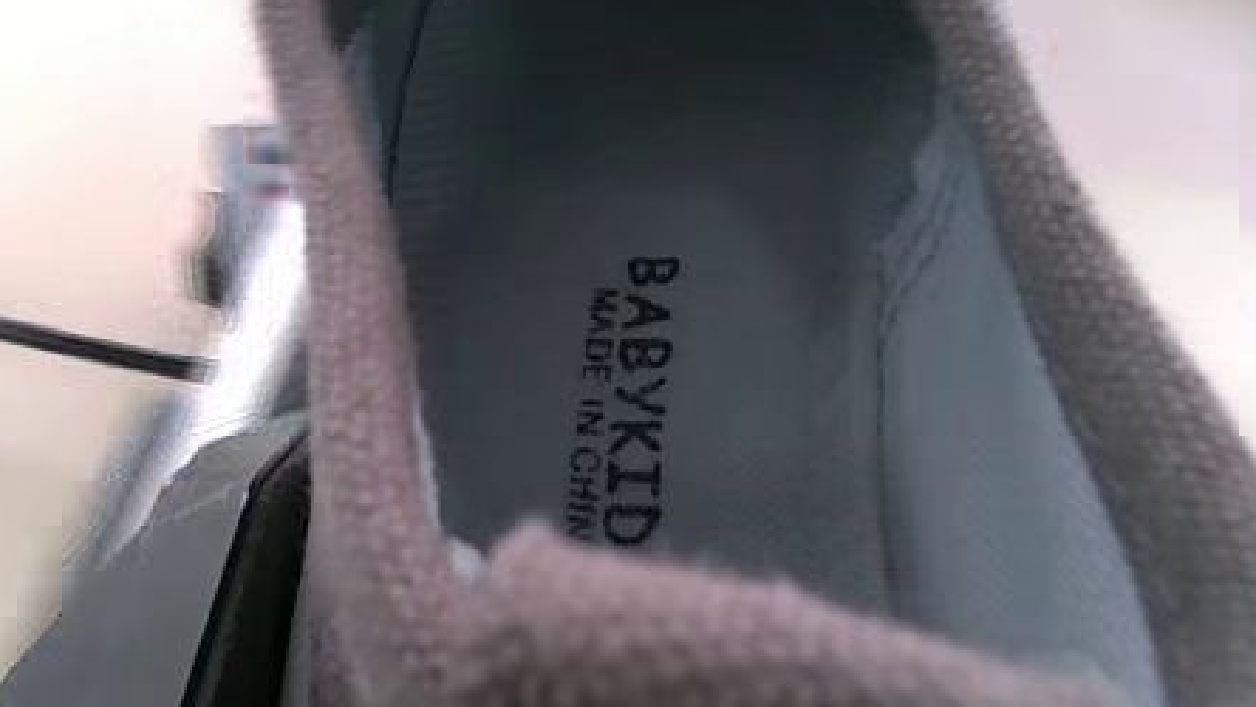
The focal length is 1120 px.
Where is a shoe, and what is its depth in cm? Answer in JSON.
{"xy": [838, 360], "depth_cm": 11.7}
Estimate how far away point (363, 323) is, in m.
0.063
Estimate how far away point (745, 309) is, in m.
0.121
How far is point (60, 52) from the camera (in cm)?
27.9
